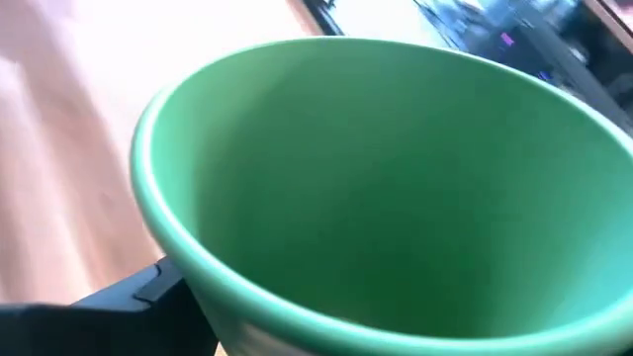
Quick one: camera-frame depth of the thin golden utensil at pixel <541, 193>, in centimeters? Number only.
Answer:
Not in this picture
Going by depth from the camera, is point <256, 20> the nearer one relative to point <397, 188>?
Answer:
No
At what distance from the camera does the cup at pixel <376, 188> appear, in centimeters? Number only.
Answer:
11.5
